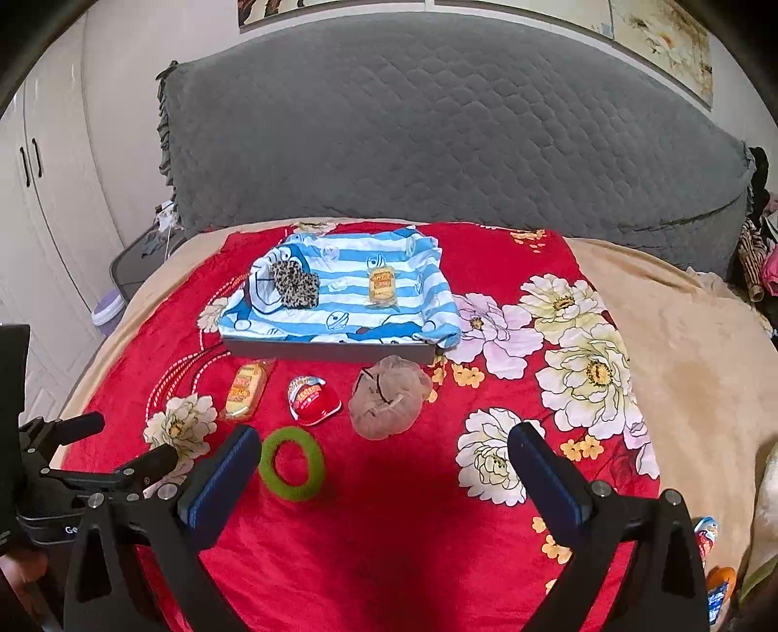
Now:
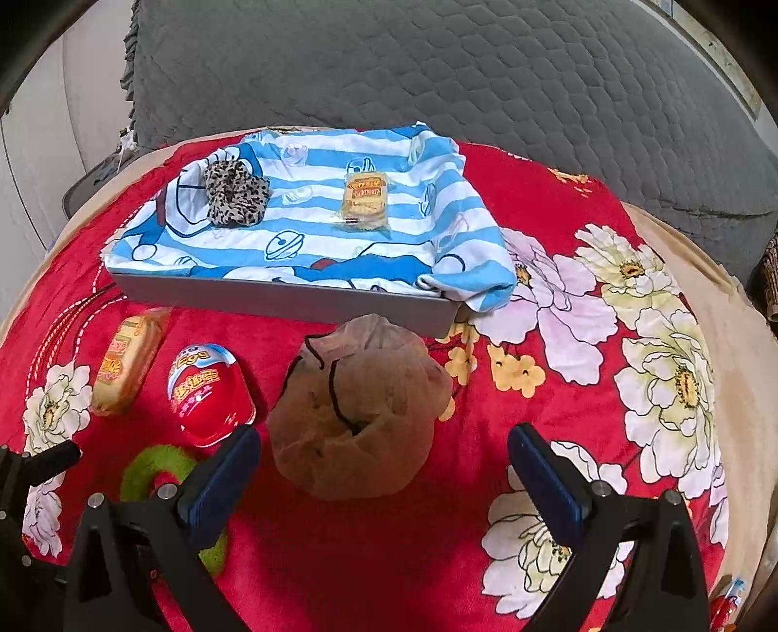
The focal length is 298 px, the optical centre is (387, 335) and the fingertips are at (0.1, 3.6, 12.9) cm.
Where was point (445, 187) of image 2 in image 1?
[428, 277]
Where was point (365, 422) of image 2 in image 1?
[394, 400]
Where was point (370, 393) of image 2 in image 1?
[394, 389]
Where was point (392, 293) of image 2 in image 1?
[401, 344]
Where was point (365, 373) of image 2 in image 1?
[392, 380]
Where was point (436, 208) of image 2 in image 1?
[424, 290]
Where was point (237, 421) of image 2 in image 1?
[327, 412]
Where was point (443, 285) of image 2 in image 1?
[424, 337]
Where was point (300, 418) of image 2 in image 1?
[364, 401]
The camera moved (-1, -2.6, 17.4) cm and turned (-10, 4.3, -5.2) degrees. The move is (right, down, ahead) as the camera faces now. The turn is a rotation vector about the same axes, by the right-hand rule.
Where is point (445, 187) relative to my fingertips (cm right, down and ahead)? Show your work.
In image 1: (428, 277)
Lens distortion: too large to triangulate
Depth ≈ 22.3 cm
Right of the camera ≈ 4.8 cm
Down from the camera ≈ -12.3 cm
From the fingertips = (right, down, depth) − fingertips = (4.8, -12.3, 22.3) − (0.1, 3.6, 12.9) = (4.7, -15.9, 9.4) cm
Between the fingers? no
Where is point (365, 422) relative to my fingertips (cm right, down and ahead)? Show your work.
In image 1: (394, 400)
Lens distortion: small
With the camera's turn undone = (394, 400) rotated by (10, -4.3, 5.2) degrees = (368, 346)
Shift in y = 346 − 422 = -76 px
Pixels from centre = 346 − 335 = 11 px
Depth = (focal length × move down − pixels from centre × move ahead) ÷ shift = (298 × (-2.6) − 11 × 17.4) ÷ (-76) = (-774.8 − 191.4) ÷ (-76) = -966.2 ÷ (-76) = 12.7 cm
Right of the camera ≈ -1.0 cm
Down from the camera ≈ 3.9 cm
From the fingertips = (right, down, depth) − fingertips = (-1.0, 3.9, 12.7) − (0.1, 3.6, 12.9) = (-1.1, 0.3, -0.2) cm
Between the fingers? yes
